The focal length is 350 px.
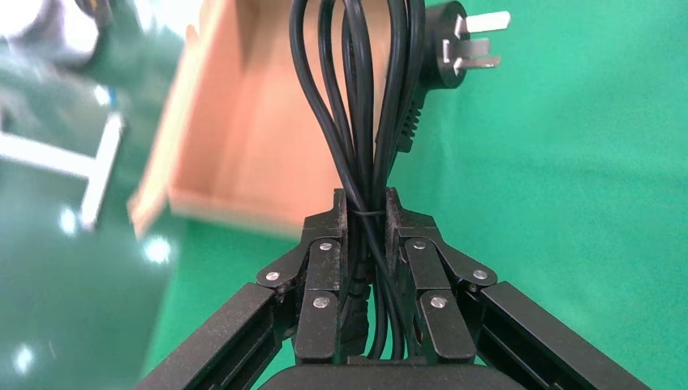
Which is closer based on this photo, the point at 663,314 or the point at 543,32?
the point at 663,314

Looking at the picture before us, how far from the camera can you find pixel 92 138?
1388 millimetres

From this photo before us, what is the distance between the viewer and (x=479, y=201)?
28.3 centimetres

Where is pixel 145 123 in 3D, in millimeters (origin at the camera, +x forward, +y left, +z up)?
(1339, 760, 288)

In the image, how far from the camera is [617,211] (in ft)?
0.81

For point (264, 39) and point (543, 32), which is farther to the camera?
point (264, 39)

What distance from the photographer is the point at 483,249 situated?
275 millimetres

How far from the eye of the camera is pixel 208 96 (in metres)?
0.36

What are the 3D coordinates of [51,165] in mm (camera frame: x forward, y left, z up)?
(1431, 1201, 139)

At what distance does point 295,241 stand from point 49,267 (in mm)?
1480

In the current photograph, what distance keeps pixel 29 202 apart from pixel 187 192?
1.55 metres

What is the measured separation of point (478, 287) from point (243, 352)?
0.225ft

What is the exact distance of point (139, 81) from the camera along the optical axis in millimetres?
1377

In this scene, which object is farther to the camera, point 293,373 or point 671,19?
point 671,19

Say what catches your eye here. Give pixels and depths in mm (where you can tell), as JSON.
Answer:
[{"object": "pronged plug", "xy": [458, 45]}, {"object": "box", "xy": [235, 123], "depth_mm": 393}]

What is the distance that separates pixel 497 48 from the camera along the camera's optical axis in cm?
30.0

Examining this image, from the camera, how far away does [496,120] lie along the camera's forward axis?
28.9 centimetres

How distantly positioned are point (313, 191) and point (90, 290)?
1295 mm
